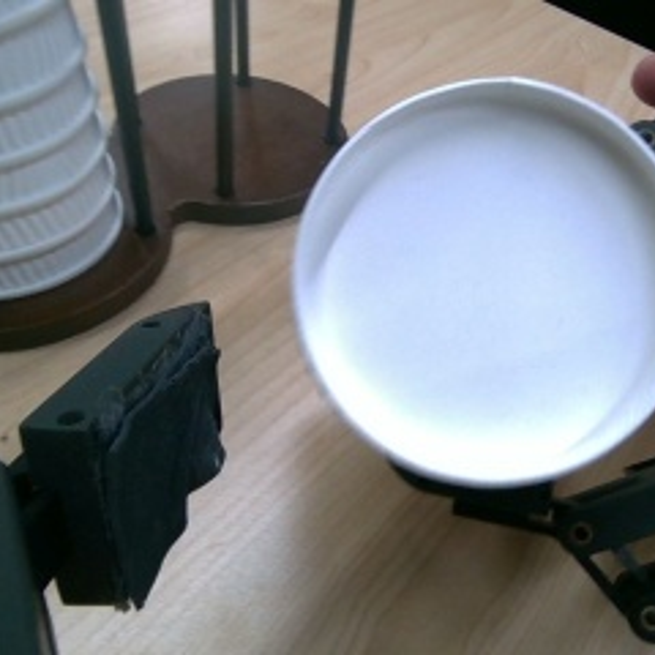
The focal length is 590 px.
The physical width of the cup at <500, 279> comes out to 5.9 centimeters.
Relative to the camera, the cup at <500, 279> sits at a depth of 9.2 centimeters.
